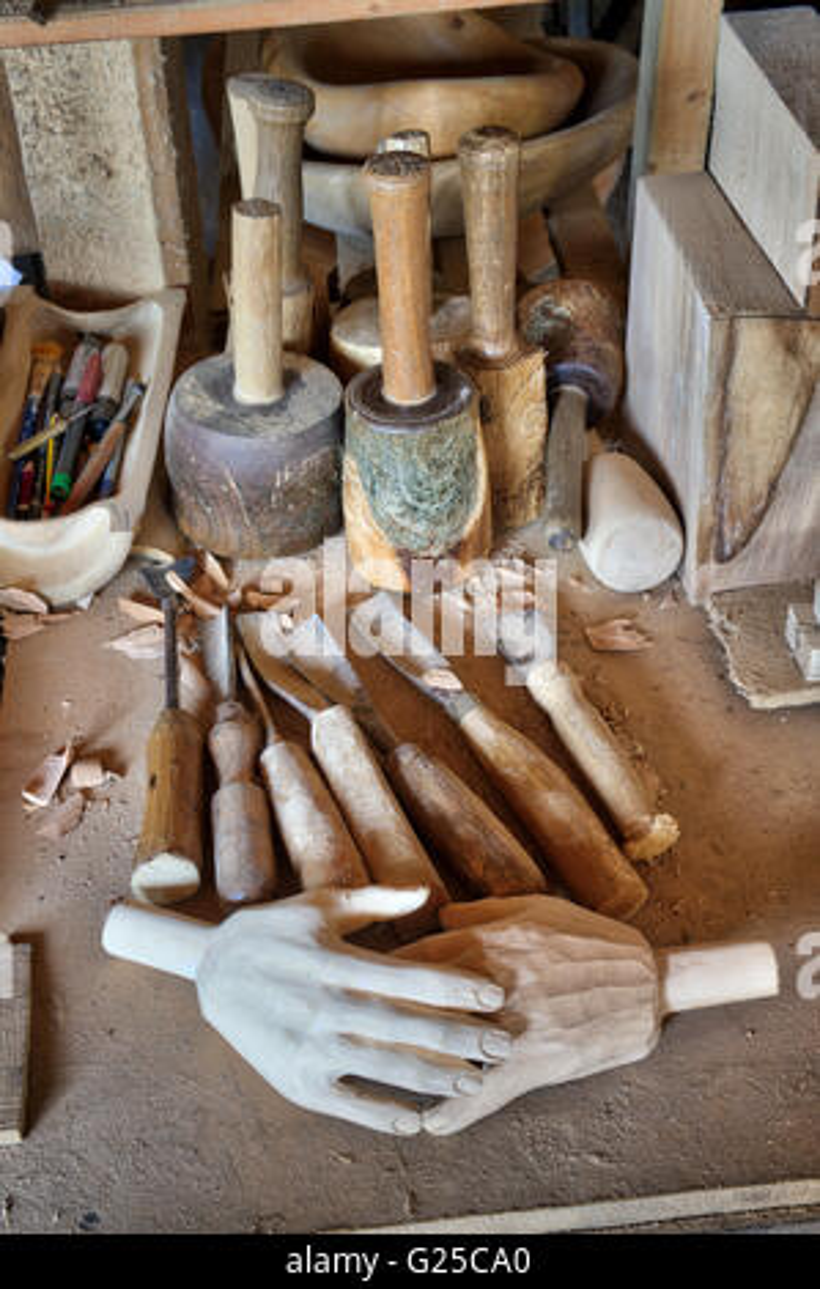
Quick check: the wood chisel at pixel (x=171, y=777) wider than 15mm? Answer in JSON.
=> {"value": true}
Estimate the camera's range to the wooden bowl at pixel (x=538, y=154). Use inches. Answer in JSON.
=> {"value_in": 69}
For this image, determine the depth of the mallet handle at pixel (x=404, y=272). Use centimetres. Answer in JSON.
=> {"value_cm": 148}
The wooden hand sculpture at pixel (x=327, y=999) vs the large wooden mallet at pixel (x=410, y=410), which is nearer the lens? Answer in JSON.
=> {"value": "wooden hand sculpture"}
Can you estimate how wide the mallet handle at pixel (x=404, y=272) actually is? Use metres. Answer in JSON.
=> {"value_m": 0.03}
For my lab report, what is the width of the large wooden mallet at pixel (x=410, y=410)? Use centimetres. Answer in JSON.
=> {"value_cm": 8}
